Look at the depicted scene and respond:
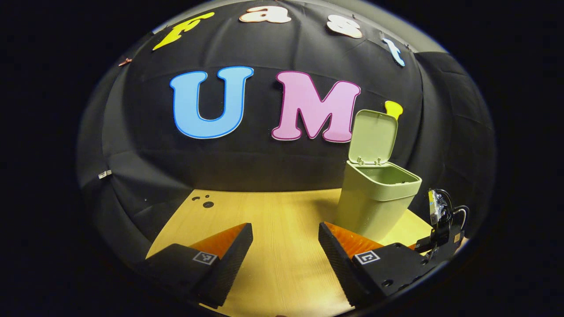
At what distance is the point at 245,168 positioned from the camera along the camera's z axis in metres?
0.58

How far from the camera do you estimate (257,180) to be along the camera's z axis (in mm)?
623

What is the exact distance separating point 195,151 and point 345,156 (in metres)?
0.66

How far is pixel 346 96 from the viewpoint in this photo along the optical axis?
48.3cm

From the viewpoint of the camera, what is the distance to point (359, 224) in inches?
12.31

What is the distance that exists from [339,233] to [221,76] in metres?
0.56

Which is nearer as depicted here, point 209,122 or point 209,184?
point 209,122

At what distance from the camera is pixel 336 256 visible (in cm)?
8.1

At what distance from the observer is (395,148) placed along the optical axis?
63.6 centimetres

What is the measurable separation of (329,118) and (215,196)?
0.67m

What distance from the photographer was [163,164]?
1.564 ft

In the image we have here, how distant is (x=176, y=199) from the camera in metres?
0.59

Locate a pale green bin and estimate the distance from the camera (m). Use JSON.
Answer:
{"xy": [378, 200], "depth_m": 0.262}

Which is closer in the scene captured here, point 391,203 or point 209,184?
point 391,203

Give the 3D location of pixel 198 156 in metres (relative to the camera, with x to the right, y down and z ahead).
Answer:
(-0.351, -0.028, 0.510)

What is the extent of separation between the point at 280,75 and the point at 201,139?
0.40 metres

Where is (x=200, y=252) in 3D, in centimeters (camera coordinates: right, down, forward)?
(-5.8, 7.1, 6.6)

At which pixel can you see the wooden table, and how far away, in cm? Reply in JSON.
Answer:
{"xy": [273, 225], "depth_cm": 48.2}

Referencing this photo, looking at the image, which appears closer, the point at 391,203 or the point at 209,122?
the point at 391,203
